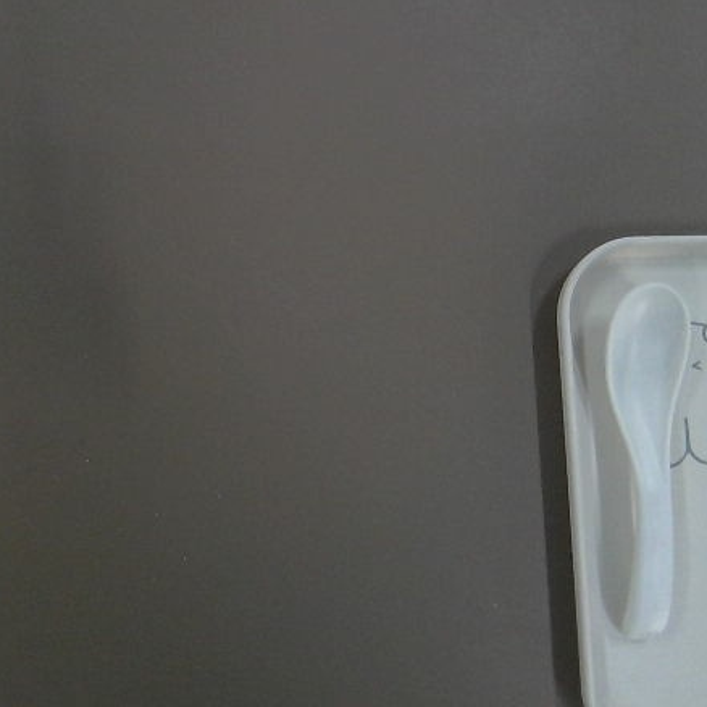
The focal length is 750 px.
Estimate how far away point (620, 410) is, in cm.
31.3
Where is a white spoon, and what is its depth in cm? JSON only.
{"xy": [648, 336], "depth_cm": 31.2}
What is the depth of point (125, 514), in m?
0.303
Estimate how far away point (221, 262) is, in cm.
31.5
